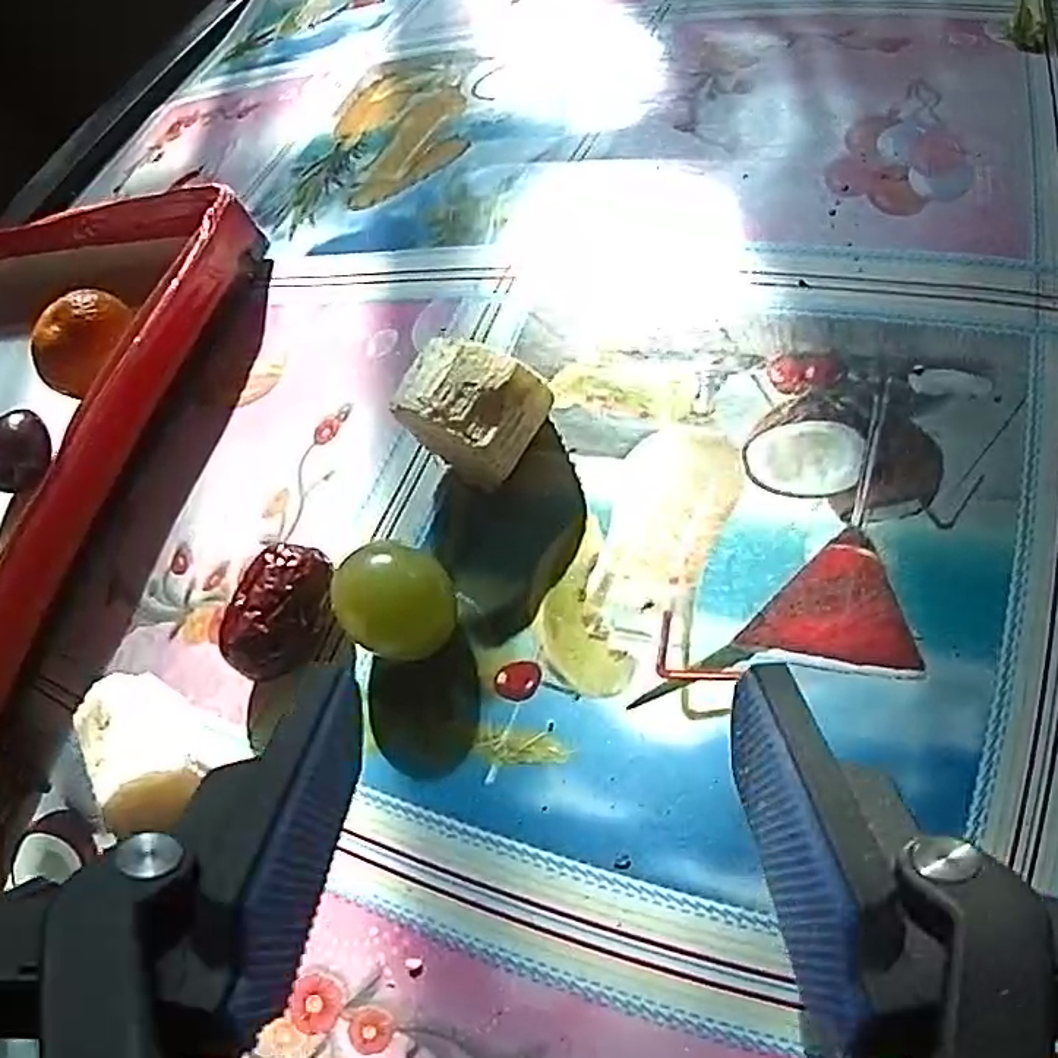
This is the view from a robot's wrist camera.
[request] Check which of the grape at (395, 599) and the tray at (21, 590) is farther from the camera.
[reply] The tray
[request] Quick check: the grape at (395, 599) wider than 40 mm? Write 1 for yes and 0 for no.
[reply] 0
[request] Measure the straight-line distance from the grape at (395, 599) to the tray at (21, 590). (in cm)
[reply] 11.3 cm
